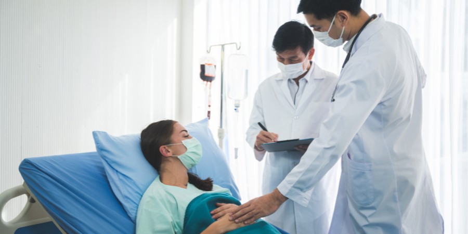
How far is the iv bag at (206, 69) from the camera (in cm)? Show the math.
Edges: (208, 54), (207, 81)
Physical size ≈ 24.2 cm
Apparent size = √((208 - 207)² + (81 - 54)²) = 27 px
Focal length ≈ 280 px
Depth = focal length · physical size / apparent size = 280 · 24.2 / 27 = 251.0 cm
